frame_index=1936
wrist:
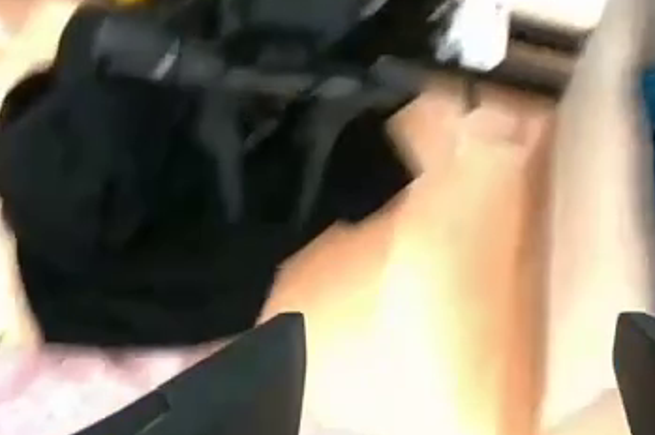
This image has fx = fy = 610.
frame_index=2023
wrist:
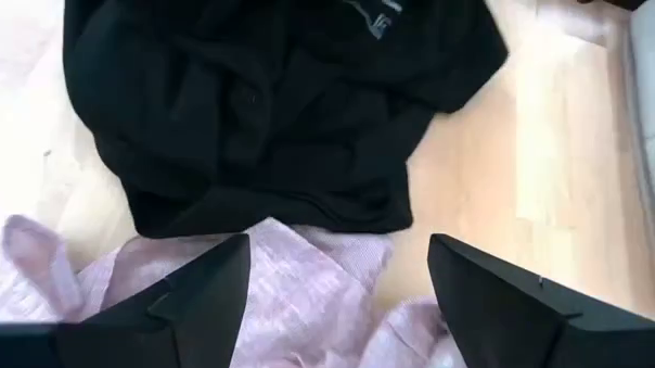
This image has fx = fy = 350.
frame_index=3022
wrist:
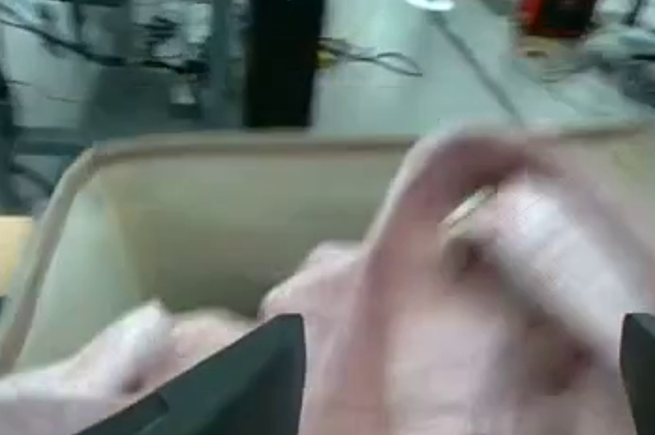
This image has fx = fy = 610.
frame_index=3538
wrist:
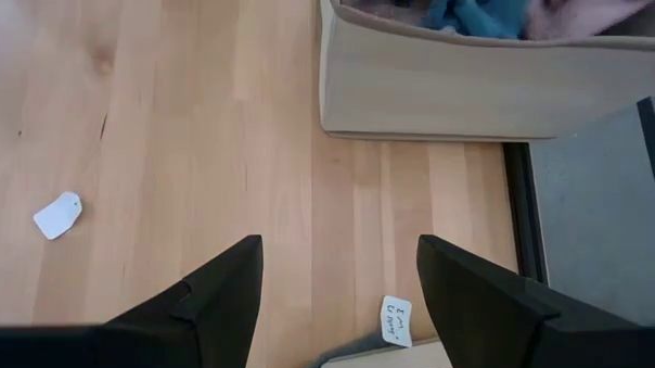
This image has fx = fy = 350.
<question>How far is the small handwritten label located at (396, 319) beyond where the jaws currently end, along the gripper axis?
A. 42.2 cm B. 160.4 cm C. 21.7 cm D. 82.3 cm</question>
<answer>C</answer>
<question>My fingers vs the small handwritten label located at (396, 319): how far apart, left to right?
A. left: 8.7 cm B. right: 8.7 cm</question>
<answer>B</answer>
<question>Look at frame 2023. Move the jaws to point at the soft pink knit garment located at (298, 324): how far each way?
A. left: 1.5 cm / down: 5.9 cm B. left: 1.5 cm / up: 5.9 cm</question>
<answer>A</answer>
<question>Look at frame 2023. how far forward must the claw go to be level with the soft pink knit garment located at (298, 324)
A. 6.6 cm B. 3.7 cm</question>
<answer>B</answer>
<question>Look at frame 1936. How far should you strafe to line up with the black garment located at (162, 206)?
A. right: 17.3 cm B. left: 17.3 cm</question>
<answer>B</answer>
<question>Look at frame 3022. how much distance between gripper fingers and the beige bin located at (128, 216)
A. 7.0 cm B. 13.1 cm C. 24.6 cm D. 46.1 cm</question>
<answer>C</answer>
